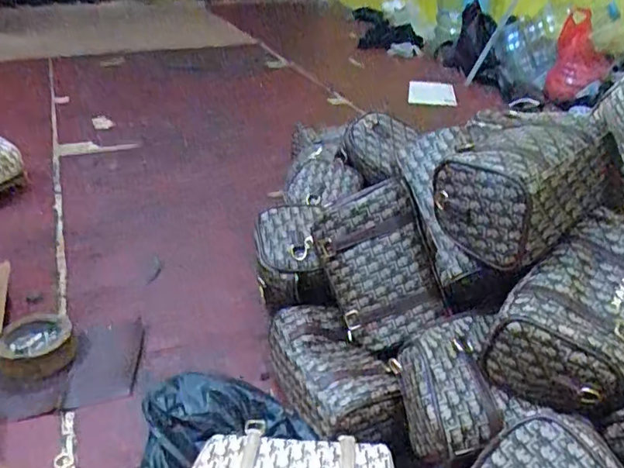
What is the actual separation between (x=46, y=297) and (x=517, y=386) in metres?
0.882

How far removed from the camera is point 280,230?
0.850 m

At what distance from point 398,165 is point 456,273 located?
0.196 meters

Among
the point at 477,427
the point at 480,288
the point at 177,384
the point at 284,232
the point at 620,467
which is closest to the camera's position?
the point at 620,467

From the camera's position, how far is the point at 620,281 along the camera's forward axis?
24.47 inches

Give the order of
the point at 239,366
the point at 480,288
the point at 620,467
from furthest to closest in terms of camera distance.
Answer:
1. the point at 239,366
2. the point at 480,288
3. the point at 620,467

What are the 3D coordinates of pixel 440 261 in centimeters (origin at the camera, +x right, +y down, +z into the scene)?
(16.4, 3.5, 72.8)

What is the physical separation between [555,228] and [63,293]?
2.943ft

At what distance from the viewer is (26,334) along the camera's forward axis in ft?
3.003

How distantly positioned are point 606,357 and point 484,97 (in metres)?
2.300

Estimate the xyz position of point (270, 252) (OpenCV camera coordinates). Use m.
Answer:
(-0.059, 0.027, 0.826)

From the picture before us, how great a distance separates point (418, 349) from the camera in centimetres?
64.3

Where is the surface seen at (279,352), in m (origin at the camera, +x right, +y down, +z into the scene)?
(-0.044, 0.163, 0.799)

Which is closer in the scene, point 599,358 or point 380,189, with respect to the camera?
point 599,358

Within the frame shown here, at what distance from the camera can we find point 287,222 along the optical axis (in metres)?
0.850

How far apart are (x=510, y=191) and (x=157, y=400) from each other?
0.498 metres

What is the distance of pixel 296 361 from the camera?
2.544 ft

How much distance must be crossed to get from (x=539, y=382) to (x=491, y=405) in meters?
0.057

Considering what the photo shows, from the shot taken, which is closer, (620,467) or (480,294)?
(620,467)

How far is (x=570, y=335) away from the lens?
55.9 cm

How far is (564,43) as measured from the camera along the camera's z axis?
232.7 centimetres

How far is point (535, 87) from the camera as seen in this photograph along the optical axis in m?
2.457

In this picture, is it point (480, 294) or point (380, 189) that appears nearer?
point (480, 294)
